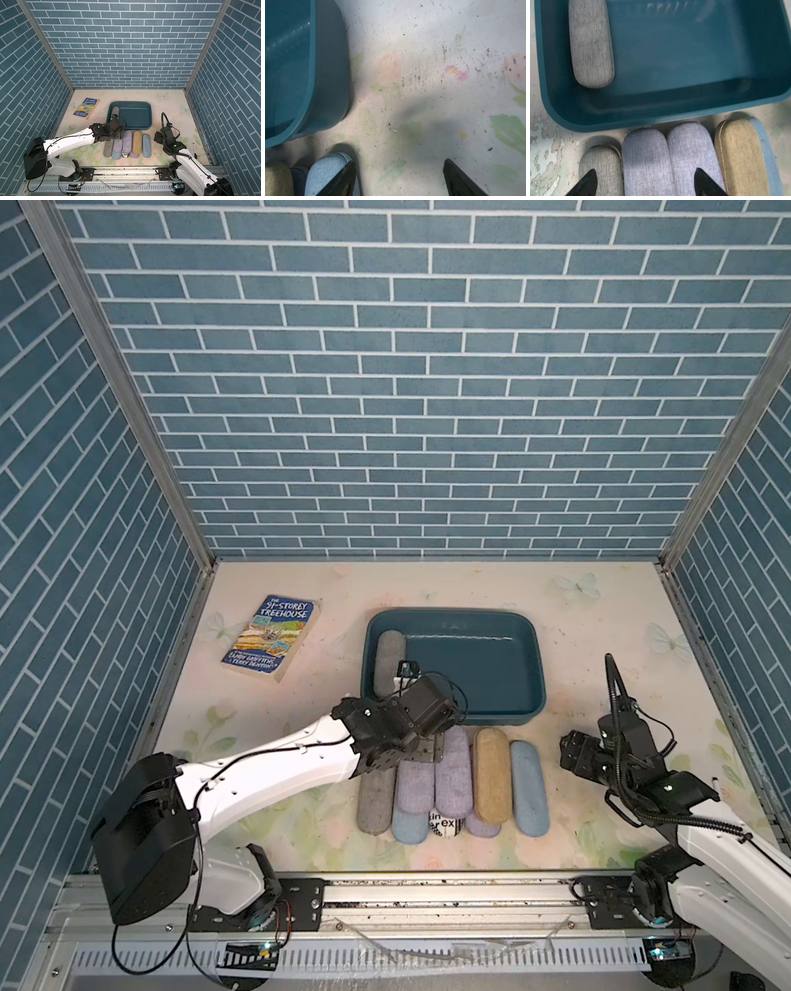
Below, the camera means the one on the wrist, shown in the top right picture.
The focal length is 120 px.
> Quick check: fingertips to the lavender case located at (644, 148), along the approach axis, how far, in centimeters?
~4.9 cm.
